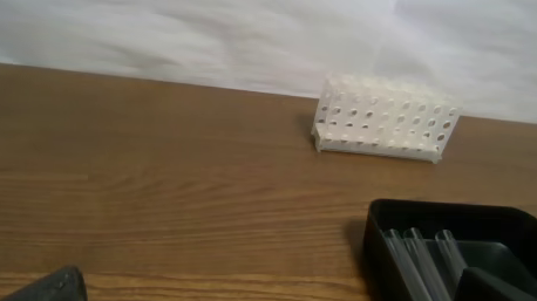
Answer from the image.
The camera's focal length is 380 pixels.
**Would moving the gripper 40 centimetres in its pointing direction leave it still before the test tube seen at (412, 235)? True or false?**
False

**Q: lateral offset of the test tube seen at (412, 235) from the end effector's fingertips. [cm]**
Right: 13.5 centimetres

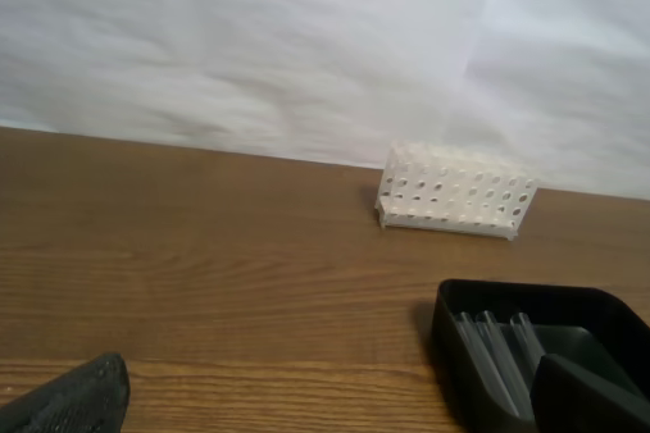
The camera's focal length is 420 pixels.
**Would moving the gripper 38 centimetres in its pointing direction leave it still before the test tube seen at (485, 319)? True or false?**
False

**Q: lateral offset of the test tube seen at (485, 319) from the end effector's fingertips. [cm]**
Right: 13.5 centimetres

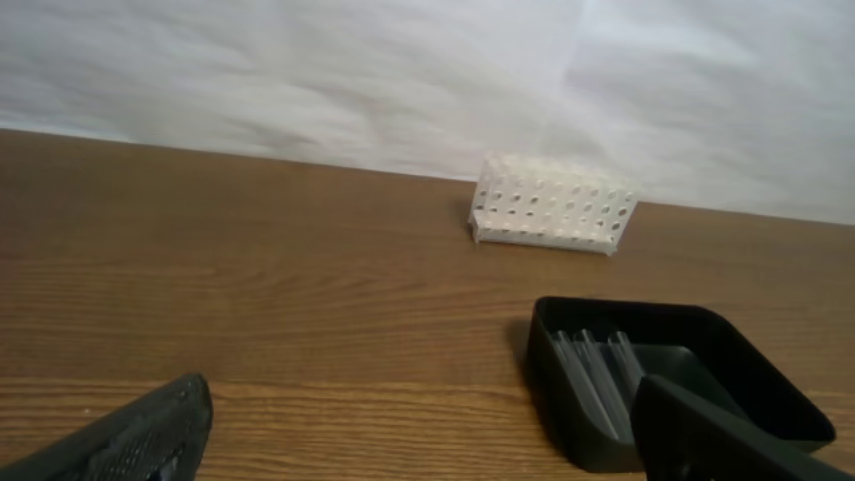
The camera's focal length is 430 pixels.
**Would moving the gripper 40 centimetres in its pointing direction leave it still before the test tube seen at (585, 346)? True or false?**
False

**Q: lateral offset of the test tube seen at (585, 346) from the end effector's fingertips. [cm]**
Right: 13.6 centimetres

